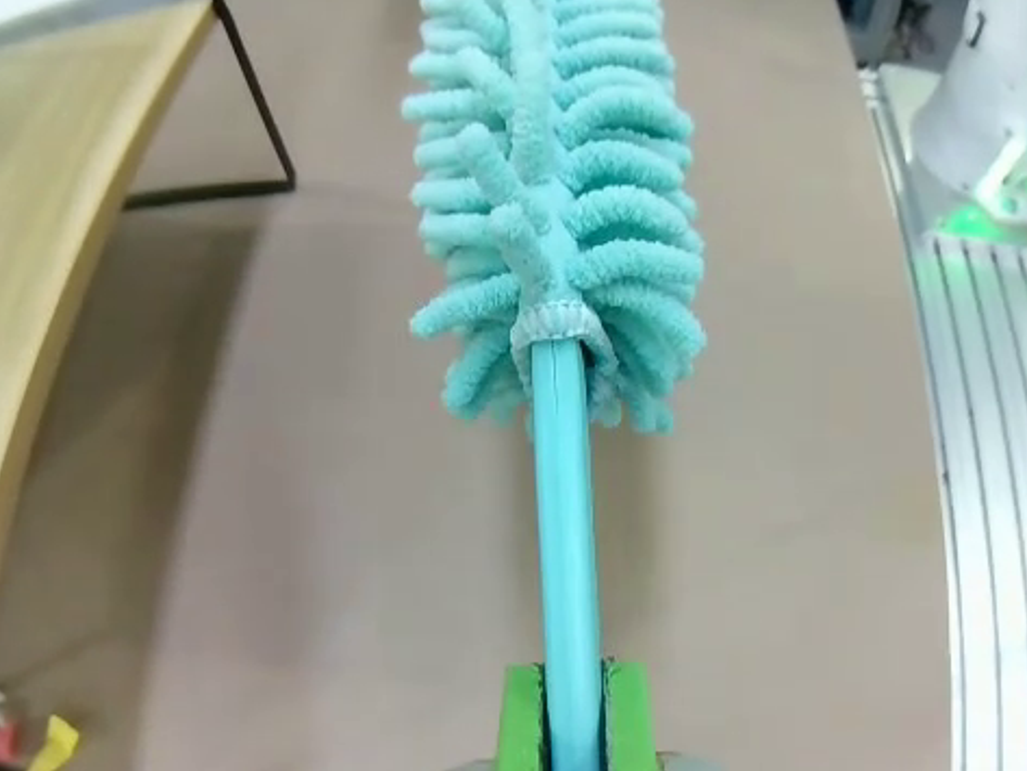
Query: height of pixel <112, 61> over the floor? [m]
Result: 0.162
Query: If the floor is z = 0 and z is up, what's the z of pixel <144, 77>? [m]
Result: 0.162
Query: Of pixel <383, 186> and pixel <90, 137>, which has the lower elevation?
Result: pixel <383, 186>
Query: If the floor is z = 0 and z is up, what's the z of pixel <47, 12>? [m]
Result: 0.165
